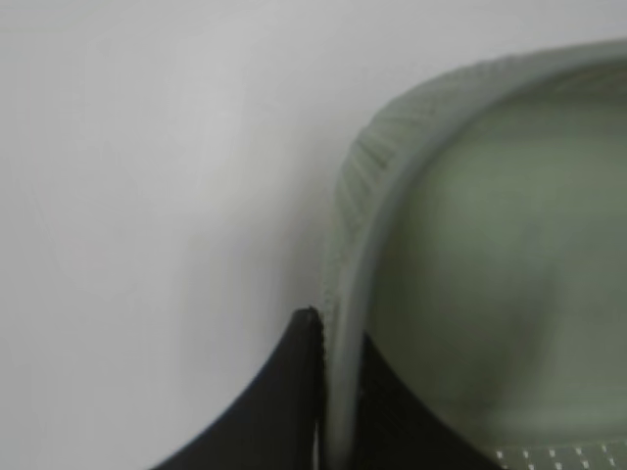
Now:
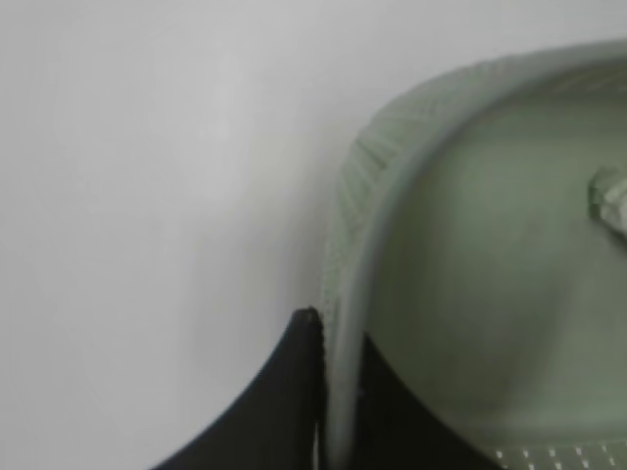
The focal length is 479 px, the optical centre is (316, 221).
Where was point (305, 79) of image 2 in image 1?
[263, 85]
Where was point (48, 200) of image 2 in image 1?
[14, 206]
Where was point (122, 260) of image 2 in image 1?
[89, 264]
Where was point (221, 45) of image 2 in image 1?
[182, 53]
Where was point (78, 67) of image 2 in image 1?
[42, 76]
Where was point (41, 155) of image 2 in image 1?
[6, 162]
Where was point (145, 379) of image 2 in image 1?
[113, 382]
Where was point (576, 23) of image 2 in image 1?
[517, 29]
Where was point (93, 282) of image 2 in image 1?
[60, 286]
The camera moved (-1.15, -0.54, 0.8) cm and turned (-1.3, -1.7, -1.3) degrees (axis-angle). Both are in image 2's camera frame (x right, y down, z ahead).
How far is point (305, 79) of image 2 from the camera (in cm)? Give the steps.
Match in image 1: (263, 85)
Lens distortion: small
With the camera's turn undone = (263, 85) rotated by (1.3, 1.7, 1.3) degrees = (280, 73)
Shift in x = 280 − 305 = -25 px
Pixels from centre = 280 − 316 = -36 px
Depth = (focal length × move right − pixels from centre × move ahead) / shift = (479 × (-1.15) − (-36) × 0.8) / (-25) = (-550.85 − (-28.8)) / (-25) = -522.05 / (-25) = 20.9 cm
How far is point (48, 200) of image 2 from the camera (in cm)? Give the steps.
Match in image 1: (14, 206)
Lens distortion: small
With the camera's turn undone = (14, 206) rotated by (1.3, 1.7, 1.3) degrees = (34, 189)
Shift in x = 34 − 48 = -14 px
Pixels from centre = 34 − 316 = -282 px
Depth = (focal length × move right − pixels from centre × move ahead) / shift = (479 × (-1.15) − (-282) × 0.8) / (-14) = (-550.85 − (-225.6)) / (-14) = -325.25 / (-14) = 23.2 cm
